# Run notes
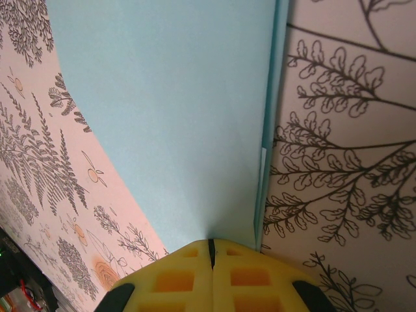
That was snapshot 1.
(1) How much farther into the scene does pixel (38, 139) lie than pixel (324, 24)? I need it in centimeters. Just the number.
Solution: 11.1
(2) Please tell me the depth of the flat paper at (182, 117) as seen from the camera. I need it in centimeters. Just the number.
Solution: 7.9
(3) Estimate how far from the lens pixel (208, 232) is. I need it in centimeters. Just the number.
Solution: 9.1
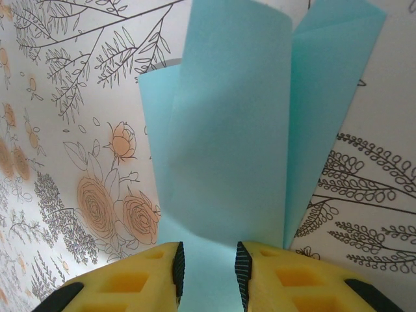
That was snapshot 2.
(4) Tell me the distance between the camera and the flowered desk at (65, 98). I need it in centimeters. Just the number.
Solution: 14.0
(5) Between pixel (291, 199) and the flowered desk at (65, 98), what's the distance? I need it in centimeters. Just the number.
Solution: 13.1
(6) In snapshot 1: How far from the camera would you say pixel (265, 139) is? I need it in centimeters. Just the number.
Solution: 6.6
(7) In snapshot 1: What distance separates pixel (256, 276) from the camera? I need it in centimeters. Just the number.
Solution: 7.2
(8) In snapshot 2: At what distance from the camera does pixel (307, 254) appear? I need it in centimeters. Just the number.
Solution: 7.8
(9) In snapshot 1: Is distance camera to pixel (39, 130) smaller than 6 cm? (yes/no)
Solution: No
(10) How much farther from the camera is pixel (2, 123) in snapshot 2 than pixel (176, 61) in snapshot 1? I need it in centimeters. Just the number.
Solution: 13.6
